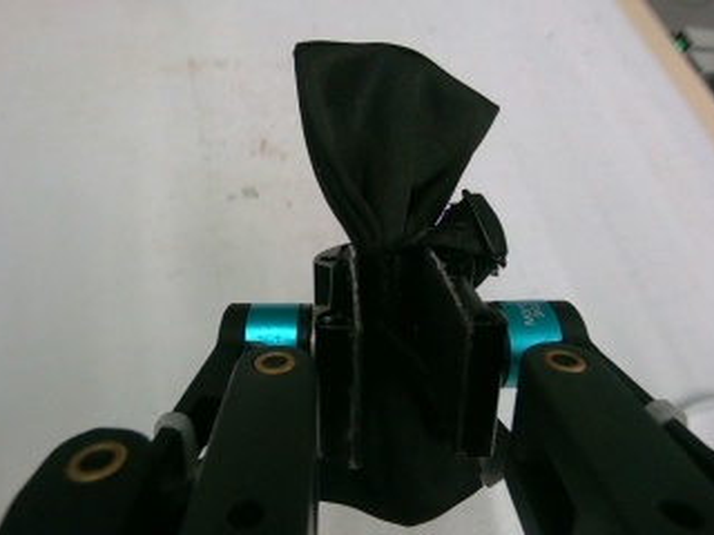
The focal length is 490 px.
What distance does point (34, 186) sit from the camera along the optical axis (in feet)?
0.736

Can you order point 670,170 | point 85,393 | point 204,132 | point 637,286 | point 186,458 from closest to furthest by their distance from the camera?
point 186,458, point 85,393, point 204,132, point 637,286, point 670,170

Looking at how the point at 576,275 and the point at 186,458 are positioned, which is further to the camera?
the point at 576,275

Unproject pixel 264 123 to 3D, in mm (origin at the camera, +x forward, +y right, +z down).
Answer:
(275, -53, -82)

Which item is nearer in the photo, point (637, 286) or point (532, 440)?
point (532, 440)

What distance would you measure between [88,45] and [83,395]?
0.203 metres

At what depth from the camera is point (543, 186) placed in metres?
0.304

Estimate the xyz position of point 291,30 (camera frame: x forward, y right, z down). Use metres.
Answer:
(0.318, -0.044, -0.157)

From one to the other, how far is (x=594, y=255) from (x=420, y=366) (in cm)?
23.4

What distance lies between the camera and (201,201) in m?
0.241

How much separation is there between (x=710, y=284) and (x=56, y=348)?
353 millimetres

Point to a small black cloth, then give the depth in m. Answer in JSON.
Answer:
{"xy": [391, 123], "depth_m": 0.096}

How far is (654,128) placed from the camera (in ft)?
1.182

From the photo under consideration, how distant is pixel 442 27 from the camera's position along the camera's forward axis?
35.9 centimetres

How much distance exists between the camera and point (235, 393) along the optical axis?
0.061 meters

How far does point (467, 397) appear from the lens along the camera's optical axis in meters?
0.078

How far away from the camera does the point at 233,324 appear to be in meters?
0.084

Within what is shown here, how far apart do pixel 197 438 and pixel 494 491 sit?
18.0 centimetres
